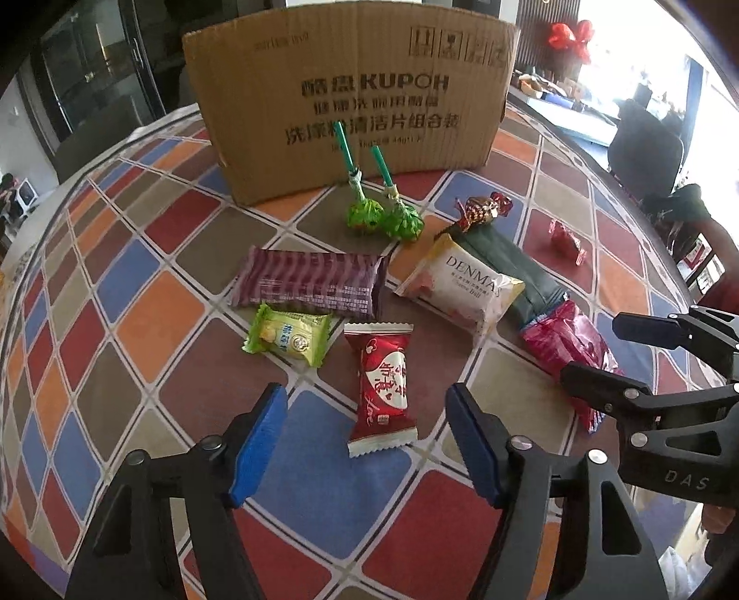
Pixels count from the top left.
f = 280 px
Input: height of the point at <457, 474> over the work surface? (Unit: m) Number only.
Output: 0.00
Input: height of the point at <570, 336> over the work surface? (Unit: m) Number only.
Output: 0.02
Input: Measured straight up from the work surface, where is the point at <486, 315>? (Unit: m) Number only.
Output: 0.02
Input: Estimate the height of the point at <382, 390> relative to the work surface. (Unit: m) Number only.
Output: 0.02
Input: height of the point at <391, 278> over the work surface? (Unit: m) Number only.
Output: 0.00
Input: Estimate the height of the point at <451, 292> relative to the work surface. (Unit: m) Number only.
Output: 0.02
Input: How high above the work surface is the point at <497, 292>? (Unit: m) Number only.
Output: 0.03
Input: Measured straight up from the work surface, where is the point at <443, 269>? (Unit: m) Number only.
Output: 0.02
